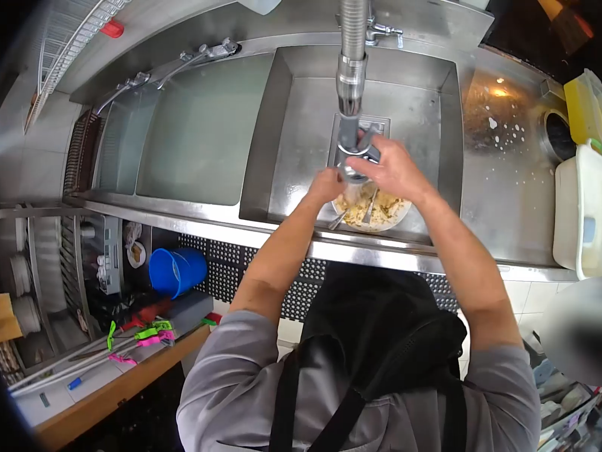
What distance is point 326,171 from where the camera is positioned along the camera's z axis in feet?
1.707

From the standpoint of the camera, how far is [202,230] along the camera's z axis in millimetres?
573

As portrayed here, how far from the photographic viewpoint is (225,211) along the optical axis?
0.605 m

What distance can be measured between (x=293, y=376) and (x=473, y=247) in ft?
0.961

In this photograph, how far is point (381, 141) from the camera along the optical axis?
31.5cm

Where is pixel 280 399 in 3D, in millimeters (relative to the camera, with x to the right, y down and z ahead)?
(-25, 170, 181)

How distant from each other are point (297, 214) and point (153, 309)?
50.98 inches

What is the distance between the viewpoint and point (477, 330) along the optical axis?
232 mm

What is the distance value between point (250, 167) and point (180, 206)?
10.03 inches

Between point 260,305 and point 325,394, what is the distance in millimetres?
170

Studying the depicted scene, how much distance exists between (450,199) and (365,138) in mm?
411

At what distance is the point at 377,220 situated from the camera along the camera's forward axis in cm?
68.4

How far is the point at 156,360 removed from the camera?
0.997 m

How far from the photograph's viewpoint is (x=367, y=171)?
33.9cm

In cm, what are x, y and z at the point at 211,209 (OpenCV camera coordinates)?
(-25.0, -4.5, 61.2)

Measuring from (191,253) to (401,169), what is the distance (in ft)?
5.337

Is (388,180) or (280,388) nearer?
(280,388)

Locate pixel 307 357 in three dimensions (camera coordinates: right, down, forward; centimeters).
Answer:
(0.4, 15.3, 23.8)

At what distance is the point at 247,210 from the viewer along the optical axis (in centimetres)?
64.8
